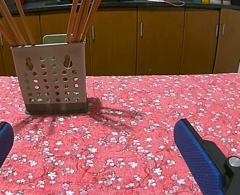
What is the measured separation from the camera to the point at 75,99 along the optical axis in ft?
1.206

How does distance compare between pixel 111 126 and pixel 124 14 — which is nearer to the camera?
pixel 111 126

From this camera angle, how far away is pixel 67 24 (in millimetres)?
1346

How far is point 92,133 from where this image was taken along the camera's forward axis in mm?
329

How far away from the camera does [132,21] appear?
141.3cm

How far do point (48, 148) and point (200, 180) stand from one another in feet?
0.853

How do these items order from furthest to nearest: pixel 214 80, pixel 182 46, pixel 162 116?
pixel 182 46, pixel 214 80, pixel 162 116

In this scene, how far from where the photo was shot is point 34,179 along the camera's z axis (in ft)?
0.766

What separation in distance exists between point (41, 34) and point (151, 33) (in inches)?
34.60

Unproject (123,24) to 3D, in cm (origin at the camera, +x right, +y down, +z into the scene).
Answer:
(3.5, -55.8, 141.2)

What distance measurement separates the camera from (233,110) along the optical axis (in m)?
0.384

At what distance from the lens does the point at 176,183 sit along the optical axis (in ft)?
0.788

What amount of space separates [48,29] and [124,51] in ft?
2.079

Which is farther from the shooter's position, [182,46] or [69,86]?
[182,46]

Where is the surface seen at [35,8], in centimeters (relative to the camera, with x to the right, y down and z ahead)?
(-62.6, -65.7, 123.7)

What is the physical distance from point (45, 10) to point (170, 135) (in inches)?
52.79

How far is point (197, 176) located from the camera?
0.272 ft

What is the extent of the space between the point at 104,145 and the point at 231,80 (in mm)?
442

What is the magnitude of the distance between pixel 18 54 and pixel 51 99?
10.7 cm

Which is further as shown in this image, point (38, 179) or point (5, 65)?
point (5, 65)

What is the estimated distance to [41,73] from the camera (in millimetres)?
321

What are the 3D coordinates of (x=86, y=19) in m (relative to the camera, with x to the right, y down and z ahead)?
(-0.051, -0.122, 0.281)

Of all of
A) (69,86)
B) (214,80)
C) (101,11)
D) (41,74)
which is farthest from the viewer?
(101,11)
